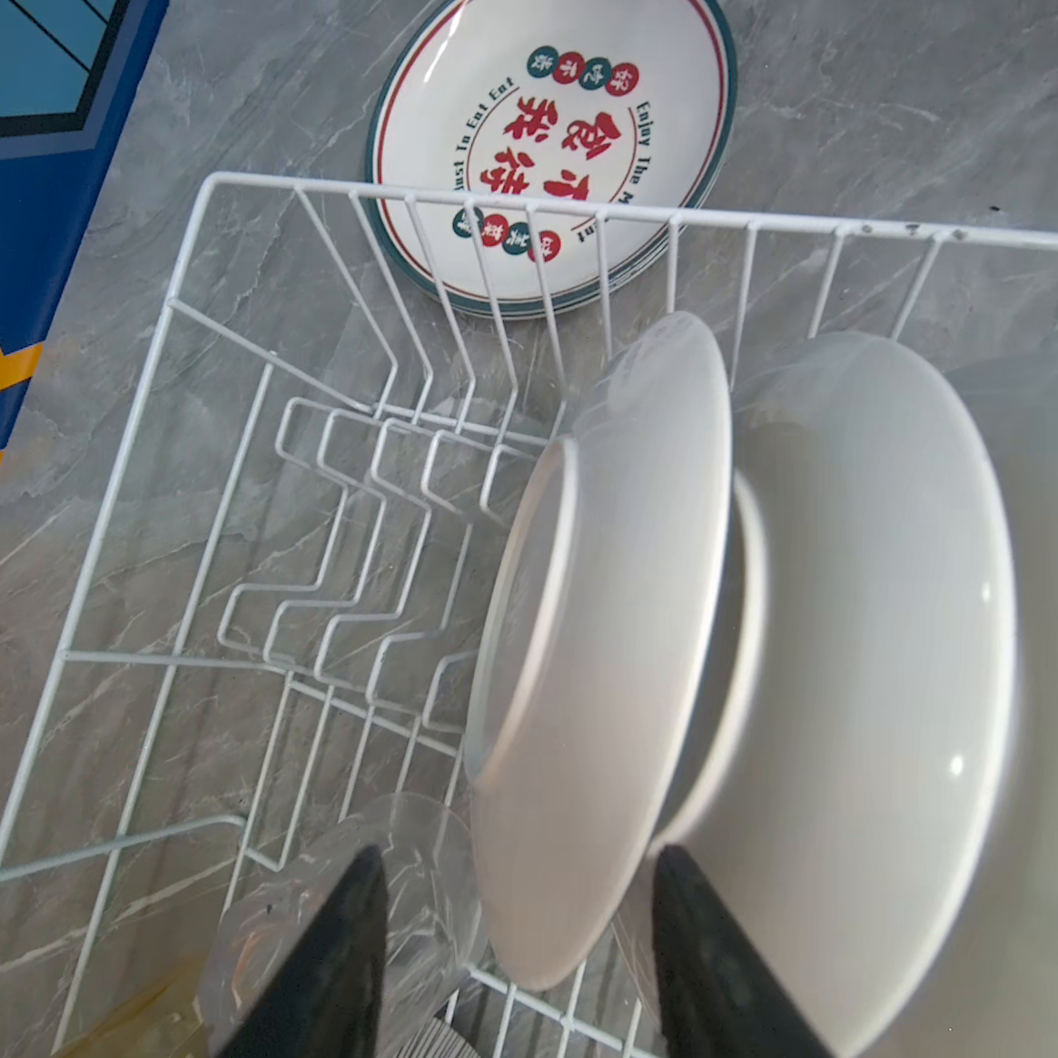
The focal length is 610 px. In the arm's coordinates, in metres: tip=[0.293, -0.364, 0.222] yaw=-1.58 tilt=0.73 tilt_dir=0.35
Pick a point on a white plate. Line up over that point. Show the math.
White plate: at (575, 100)
Where the gripper would land: (574, 823)
Offset right in the image ≈ -0.020 m
Offset up in the image ≈ 0.315 m
Image right, in the arm's axes = (cos(yaw), sin(yaw)) = (cos(-1.58), sin(-1.58)) = (-0.009, -1.000)
Image up, in the arm's axes = (-sin(yaw), cos(yaw)) = (1.000, -0.009)
Move = offset right × image right + offset up × image up = -0.020 × (-0.009, -1.000) + 0.315 × (1.000, -0.009) = (0.315, 0.017) m
New position = tip + move = (0.293, -0.364) + (0.315, 0.017) = (0.608, -0.347) m
Length of the move = √(0.315² + 0.017²) = 0.315 m
Lined up to begin with (within 0.02 m)? 0.315 ≥ 0.02, so no
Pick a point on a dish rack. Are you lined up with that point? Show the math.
Dish rack: at (406, 410)
Where the gripper would land: (574, 823)
Offset right in the image ≈ -0.126 m
Offset up in the image ≈ 0.168 m
Image right, in the arm's axes = (cos(yaw), sin(yaw)) = (cos(-1.58), sin(-1.58)) = (-0.009, -1.000)
Image up, in the arm's axes = (-sin(yaw), cos(yaw)) = (1.000, -0.009)
Move = offset right × image right + offset up × image up = -0.126 × (-0.009, -1.000) + 0.168 × (1.000, -0.009) = (0.169, 0.124) m
New position = tip + move = (0.293, -0.364) + (0.169, 0.124) = (0.462, -0.240) m
Length of the move = √(0.169² + 0.124²) = 0.210 m
Lined up (within 0.02 m)? 0.210 ≥ 0.02, so no
